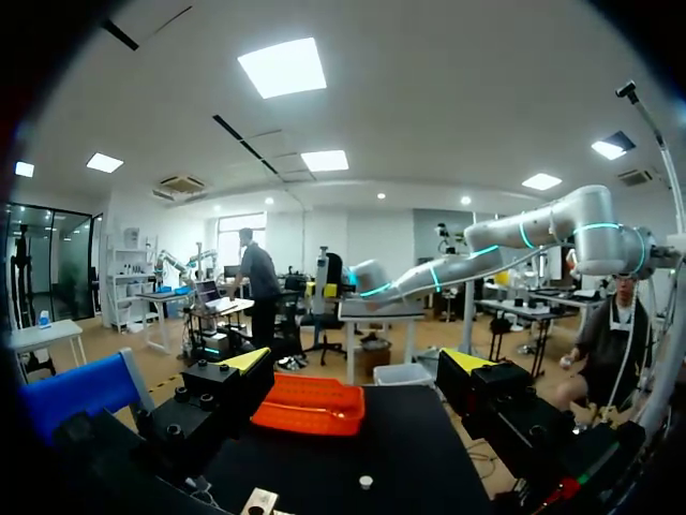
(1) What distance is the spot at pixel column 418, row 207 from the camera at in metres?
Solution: 5.13 metres
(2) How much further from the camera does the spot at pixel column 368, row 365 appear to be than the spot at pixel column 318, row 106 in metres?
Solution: 0.43 metres
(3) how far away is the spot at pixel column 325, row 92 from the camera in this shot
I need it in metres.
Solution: 1.55 metres
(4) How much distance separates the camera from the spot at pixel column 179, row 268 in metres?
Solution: 2.12 metres
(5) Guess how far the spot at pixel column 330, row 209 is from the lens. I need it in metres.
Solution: 5.29 metres
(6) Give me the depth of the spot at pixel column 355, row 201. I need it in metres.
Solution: 4.77 metres
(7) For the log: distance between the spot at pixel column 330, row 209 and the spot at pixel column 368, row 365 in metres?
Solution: 3.98 metres
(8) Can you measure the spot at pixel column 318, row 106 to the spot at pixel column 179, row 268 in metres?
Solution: 2.35 metres
